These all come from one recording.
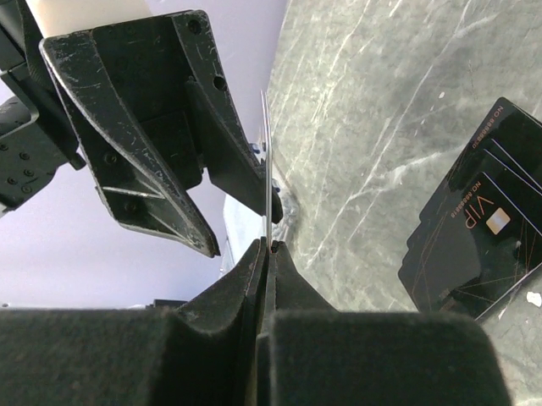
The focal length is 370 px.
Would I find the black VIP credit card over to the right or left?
right

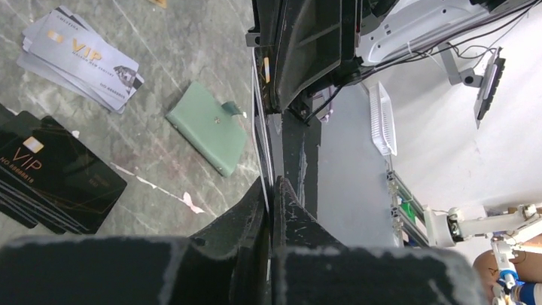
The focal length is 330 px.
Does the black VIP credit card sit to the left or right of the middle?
left

